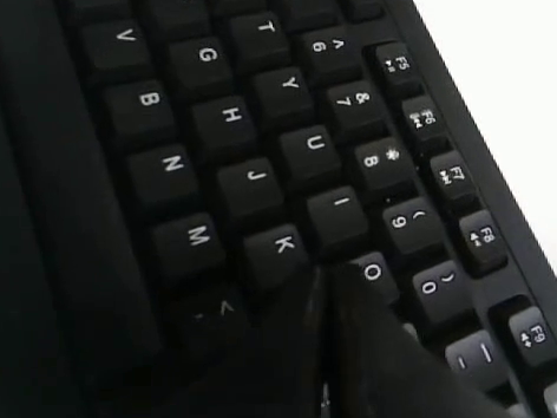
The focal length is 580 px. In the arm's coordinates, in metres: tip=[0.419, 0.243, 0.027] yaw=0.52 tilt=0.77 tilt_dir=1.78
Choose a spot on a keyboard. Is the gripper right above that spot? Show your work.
Keyboard: at (207, 105)
Where the gripper would land: (299, 344)
Gap right in the image ≈ -0.027 m
Gap up in the image ≈ 0.060 m
Image right, in the arm's axes = (cos(yaw), sin(yaw)) = (cos(0.52), sin(0.52)) = (0.868, 0.497)
Image up, in the arm's axes = (-sin(yaw), cos(yaw)) = (-0.497, 0.868)
Move = gap right × image right + gap up × image up = -0.027 × (0.868, 0.497) + 0.060 × (-0.497, 0.868) = (-0.053, 0.039) m
New position = tip + move = (0.419, 0.243) + (-0.053, 0.039) = (0.366, 0.282) m
Length of the move = √((-0.053)² + 0.039²) = 0.066 m
Lined up (within 0.02 m)? 0.066 ≥ 0.02, so no
